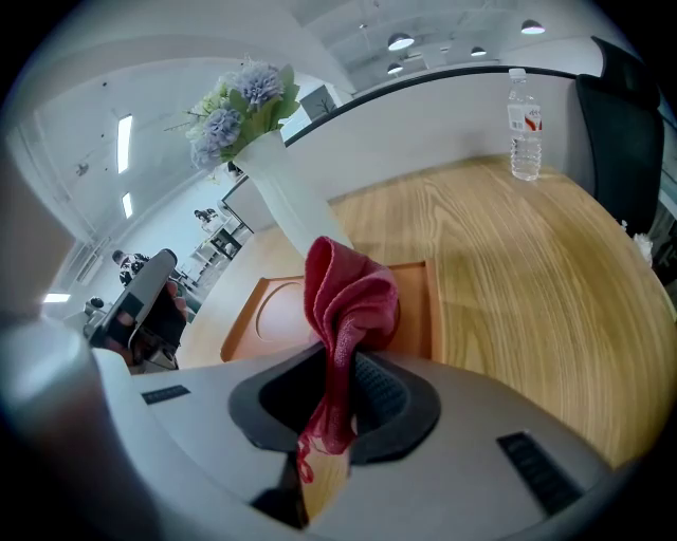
Question: For the spot at pixel column 351, row 377 and the spot at pixel column 277, row 227, whose distance to the camera is larger?
Answer: the spot at pixel column 277, row 227

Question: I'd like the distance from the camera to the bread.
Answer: no bread in view

Question: Give the range difference of the spot at pixel column 368, row 188 relative to the spot at pixel column 267, row 319.
Answer: approx. 287 mm

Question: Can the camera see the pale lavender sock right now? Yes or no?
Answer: no

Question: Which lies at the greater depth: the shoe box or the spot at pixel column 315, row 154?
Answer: no shoe box visible

